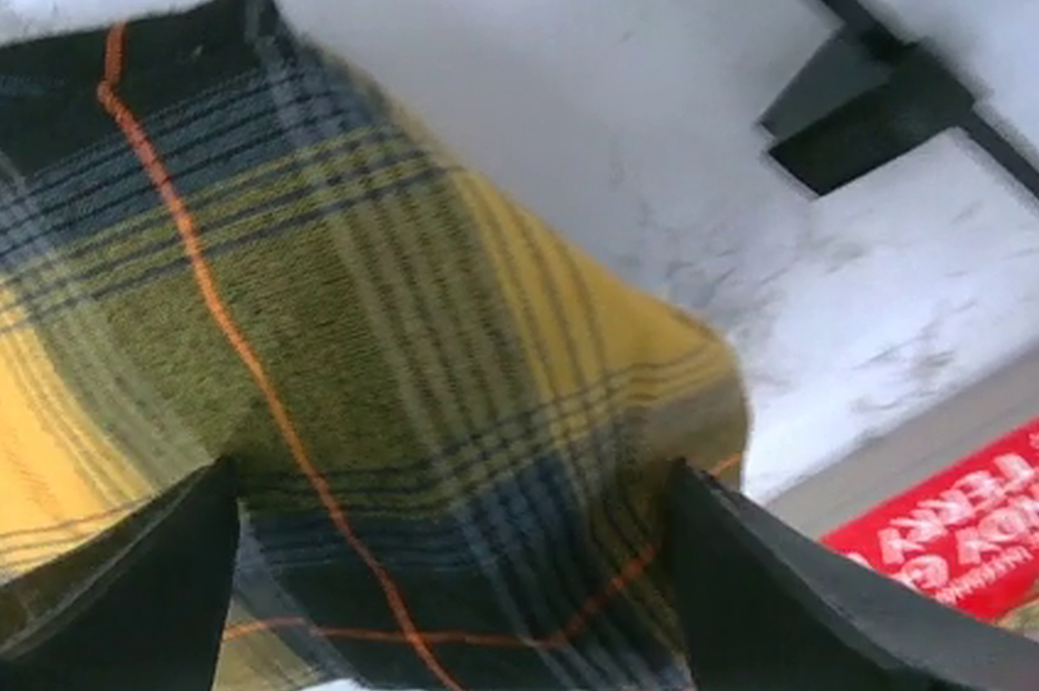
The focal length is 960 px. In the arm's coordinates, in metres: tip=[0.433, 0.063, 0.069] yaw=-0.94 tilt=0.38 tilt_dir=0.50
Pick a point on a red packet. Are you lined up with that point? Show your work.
Red packet: pixel (981, 501)
Going straight down, the gripper lands at: (448, 488)
Error right in the picture ~ 0.115 m
Error up in the picture ~ -0.034 m
Picture right, in the arm's axes = (cos(yaw), sin(yaw)) = (cos(-0.94), sin(-0.94)) = (0.590, -0.808)
Picture up, in the arm's axes = (-sin(yaw), cos(yaw)) = (0.808, 0.590)
Move = error right * picture right + error up * picture up = 0.115 * (0.590, -0.808) + (-0.034) * (0.808, 0.590) = (0.040, -0.113) m
New position = tip + move = (0.433, 0.063) + (0.040, -0.113) = (0.473, -0.050) m
Length of the move = sqrt(0.040**2 + (-0.113)**2) = 0.120 m
Lined up (within 0.02 m)? 0.120 >= 0.02, so no
